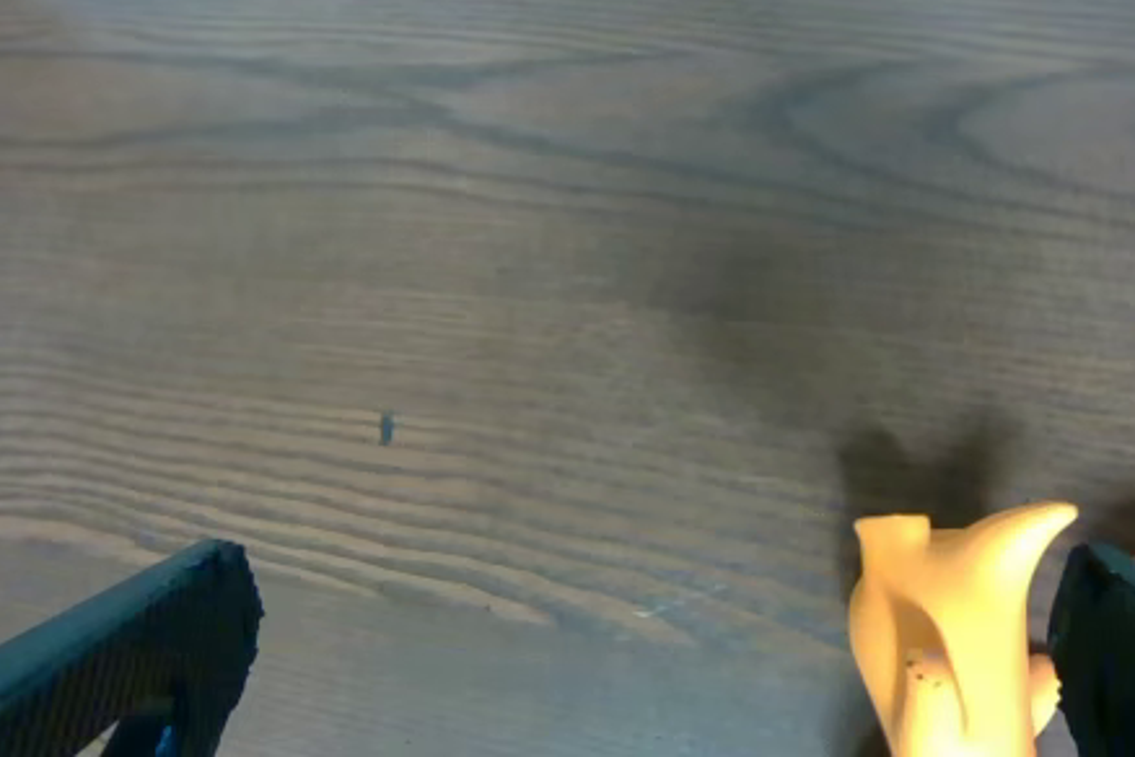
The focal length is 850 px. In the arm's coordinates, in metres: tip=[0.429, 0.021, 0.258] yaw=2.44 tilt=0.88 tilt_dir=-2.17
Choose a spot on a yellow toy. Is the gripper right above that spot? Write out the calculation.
Yellow toy: at (962, 693)
Where the gripper would land: (715, 644)
Error right in the image ≈ 0.078 m
Error up in the image ≈ -0.015 m
Image right, in the arm's axes = (cos(yaw), sin(yaw)) = (cos(2.44), sin(2.44)) = (-0.764, 0.645)
Image up, in the arm's axes = (-sin(yaw), cos(yaw)) = (-0.645, -0.764)
Move = error right × image right + error up × image up = 0.078 × (-0.764, 0.645) + (-0.015) × (-0.645, -0.764) = (-0.050, 0.062) m
Goal = tip + move = (0.429, 0.021) + (-0.050, 0.062) = (0.379, 0.083) m
Length of the move = √((-0.050)² + 0.062²) = 0.080 m
Lined up (within 0.02 m)? 0.080 ≥ 0.02, so no
